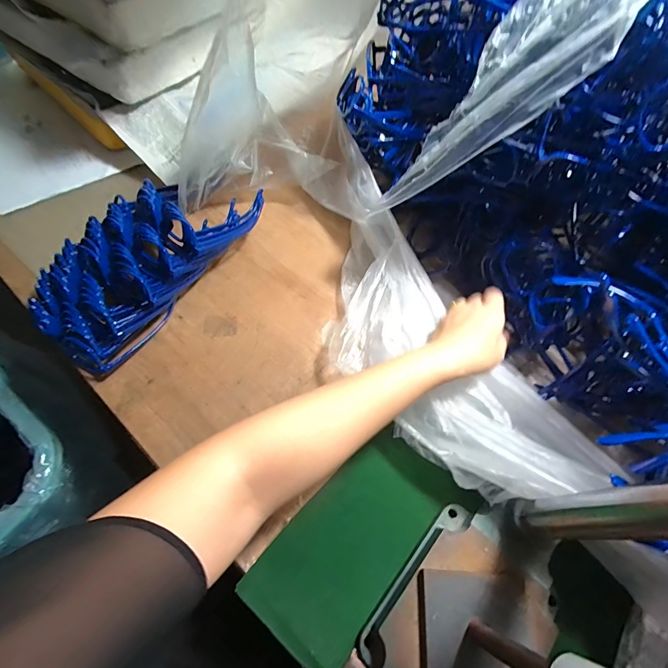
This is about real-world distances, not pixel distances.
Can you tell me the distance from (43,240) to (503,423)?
2.254 feet

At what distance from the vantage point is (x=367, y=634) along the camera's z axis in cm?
29.7

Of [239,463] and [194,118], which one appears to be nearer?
[239,463]

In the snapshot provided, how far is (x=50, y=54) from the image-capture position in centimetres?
49.5

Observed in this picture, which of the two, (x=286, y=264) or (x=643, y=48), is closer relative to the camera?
(x=643, y=48)

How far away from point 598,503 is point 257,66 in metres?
0.553

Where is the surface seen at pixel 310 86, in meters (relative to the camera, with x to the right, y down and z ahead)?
(-0.031, -0.332, 0.486)

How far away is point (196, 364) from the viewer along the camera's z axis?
1.364 ft

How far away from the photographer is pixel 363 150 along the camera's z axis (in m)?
0.463

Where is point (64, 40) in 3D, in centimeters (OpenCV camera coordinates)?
(-37.0, -40.3, 49.9)

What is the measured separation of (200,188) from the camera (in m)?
0.497

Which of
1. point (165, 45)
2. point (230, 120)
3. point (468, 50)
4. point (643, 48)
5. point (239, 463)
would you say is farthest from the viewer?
point (165, 45)

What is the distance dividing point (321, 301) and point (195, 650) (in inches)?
15.80

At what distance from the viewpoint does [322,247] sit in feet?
1.691

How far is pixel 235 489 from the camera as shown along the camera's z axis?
0.759 feet

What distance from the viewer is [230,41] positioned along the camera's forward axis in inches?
14.99

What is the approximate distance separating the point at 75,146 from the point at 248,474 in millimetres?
612

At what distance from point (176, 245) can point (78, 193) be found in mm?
232

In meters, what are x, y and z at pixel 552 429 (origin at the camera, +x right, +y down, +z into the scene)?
(0.200, 0.088, 0.333)

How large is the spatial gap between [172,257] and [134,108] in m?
0.278

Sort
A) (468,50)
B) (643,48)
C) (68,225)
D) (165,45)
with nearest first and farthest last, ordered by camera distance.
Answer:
(643,48)
(468,50)
(165,45)
(68,225)

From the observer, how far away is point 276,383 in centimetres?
40.9

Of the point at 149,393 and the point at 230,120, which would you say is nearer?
the point at 149,393
